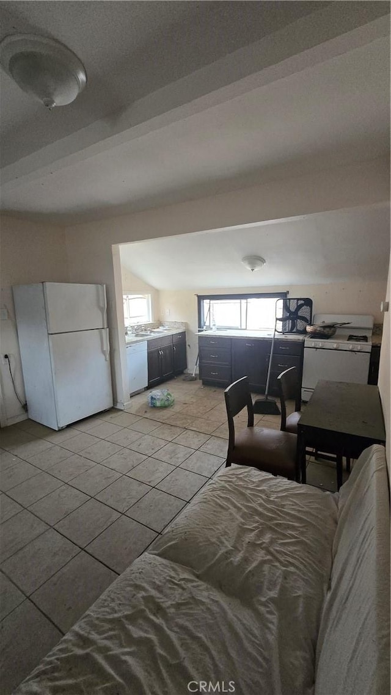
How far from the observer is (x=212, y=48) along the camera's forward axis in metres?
1.11

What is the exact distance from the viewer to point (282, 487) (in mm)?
1490

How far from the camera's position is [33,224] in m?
3.46

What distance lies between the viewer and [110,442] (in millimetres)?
2959

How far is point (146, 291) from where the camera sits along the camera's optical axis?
207 inches

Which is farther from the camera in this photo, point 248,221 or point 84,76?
point 248,221

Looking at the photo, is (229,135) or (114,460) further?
(114,460)

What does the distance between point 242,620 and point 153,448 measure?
2.01 m

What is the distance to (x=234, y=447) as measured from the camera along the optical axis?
1.96m

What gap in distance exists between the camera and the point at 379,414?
69.2 inches

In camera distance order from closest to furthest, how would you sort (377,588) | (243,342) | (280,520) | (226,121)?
(377,588)
(280,520)
(226,121)
(243,342)

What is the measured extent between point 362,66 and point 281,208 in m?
1.19

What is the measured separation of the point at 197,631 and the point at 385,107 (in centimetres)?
239

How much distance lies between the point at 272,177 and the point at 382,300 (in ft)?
7.77

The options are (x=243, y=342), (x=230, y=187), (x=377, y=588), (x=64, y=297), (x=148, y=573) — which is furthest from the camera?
(x=243, y=342)

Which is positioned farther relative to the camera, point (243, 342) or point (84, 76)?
point (243, 342)

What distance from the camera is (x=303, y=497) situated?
1406 mm

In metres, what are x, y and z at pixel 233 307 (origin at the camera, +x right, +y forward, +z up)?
(0.65, 4.94, 0.70)

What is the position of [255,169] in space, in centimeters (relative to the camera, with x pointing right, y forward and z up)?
(46, 217, 136)

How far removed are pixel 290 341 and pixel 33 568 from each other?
11.4ft

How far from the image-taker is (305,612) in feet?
3.01

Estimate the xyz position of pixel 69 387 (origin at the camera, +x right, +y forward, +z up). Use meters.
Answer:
(-1.43, 3.22, -0.45)

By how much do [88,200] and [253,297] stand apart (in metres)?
2.80
